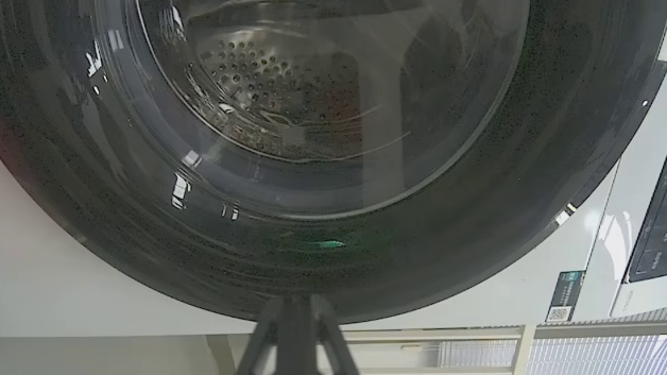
The door at pixel [306, 86] has a depth from the camera of 45 cm.
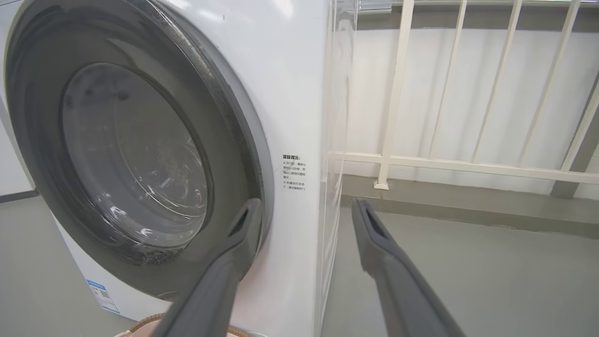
The door at pixel [131, 154] has a depth from the camera of 45 cm.
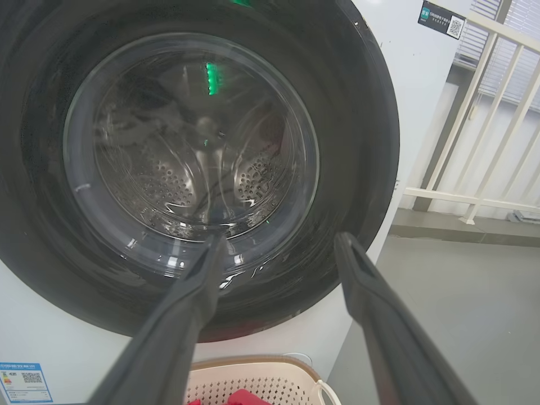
Point [500, 26] has a depth from the camera of 119 cm.
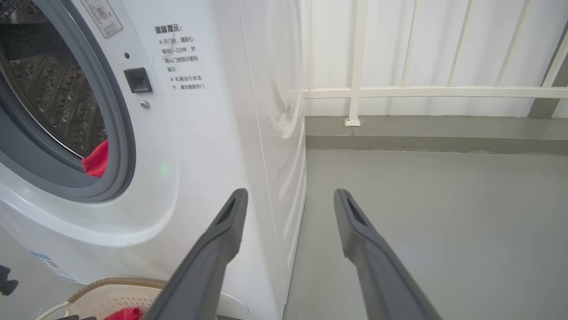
The steel drum at pixel [53, 98] has a depth from the camera of 49 cm.
